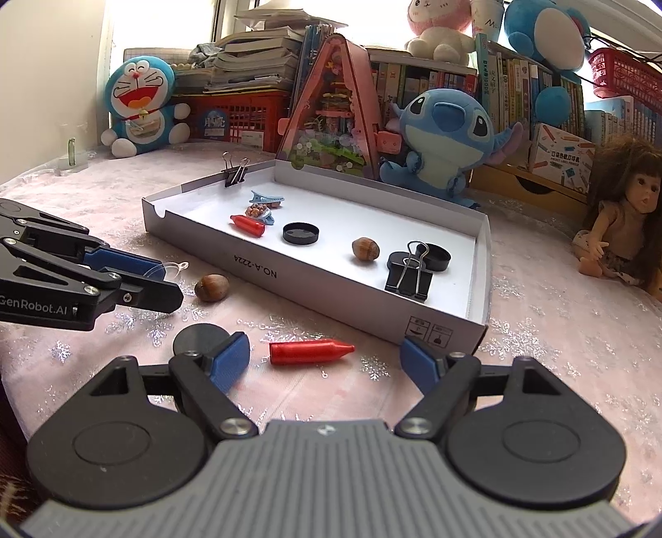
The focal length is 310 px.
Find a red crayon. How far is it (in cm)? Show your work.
Location: (310, 352)
Edge pixels: (268, 355), (355, 349)
Apparent span = sqrt((355 - 268)^2 + (355 - 349)^2) = 87 px
Physical span: about 4.7 cm
Depth = focal length * physical span / apparent span = 310 * 4.7 / 87 = 16.7 cm
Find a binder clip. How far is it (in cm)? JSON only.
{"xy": [234, 170], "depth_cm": 35.3}
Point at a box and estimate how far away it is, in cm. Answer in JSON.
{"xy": [331, 286], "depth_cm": 18.4}
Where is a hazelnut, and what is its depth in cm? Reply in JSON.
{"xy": [212, 288], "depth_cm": 19.1}
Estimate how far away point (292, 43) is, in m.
0.506
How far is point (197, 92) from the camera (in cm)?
60.3
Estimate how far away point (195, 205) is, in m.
0.310
